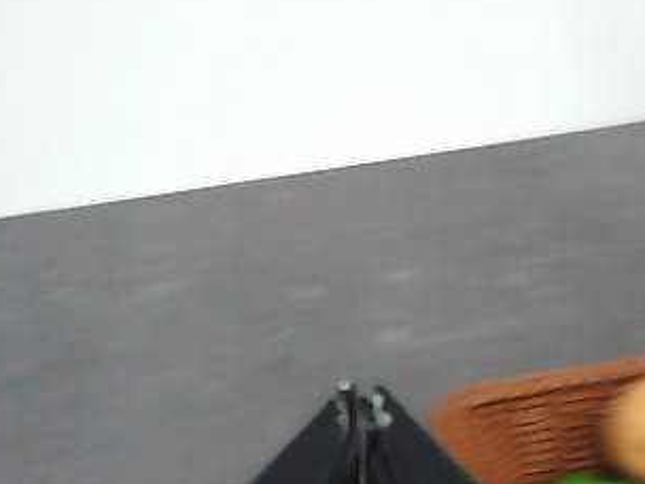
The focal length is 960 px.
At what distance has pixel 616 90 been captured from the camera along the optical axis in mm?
838

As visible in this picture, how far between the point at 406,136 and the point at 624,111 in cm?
19.9

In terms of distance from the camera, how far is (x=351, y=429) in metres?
0.116

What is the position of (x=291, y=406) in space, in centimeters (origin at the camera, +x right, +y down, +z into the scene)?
(-1.8, 9.7, 56.8)

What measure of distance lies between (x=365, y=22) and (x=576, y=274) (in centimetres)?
27.6

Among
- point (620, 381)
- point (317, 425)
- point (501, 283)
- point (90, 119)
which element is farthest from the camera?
point (90, 119)

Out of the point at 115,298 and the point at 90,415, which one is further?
the point at 115,298

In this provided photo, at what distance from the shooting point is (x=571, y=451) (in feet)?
1.542

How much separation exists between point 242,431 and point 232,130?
33.0 centimetres

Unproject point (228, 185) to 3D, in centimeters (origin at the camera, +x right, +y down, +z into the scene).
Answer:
(-8.1, -4.9, 83.3)

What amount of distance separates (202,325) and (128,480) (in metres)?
0.143

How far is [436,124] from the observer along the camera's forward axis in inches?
32.77

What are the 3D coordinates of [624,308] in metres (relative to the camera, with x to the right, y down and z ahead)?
(0.194, 0.043, 0.611)

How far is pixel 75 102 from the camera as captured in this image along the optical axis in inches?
30.81

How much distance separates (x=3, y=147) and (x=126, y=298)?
195 millimetres

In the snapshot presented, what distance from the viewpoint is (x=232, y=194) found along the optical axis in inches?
32.30

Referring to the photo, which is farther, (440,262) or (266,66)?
(266,66)

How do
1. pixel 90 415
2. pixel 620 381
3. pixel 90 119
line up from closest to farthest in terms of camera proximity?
pixel 620 381, pixel 90 415, pixel 90 119

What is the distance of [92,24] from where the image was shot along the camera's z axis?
755mm

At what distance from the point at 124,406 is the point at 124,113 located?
0.293 metres

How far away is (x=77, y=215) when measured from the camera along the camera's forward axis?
32.18 inches

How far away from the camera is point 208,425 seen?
0.562m

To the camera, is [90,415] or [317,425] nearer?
[317,425]
